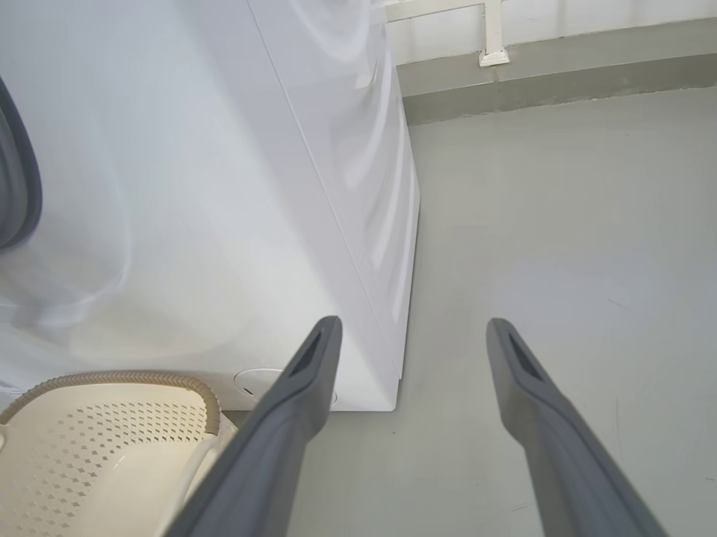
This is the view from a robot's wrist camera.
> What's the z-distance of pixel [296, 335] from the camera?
Pixel [296, 335] sits about 0.272 m away.
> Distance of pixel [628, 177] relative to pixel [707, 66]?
About 0.332 m apart.
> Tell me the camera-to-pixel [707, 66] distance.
I'd say 0.565 m.
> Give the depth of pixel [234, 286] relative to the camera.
I'd say 0.238 m.
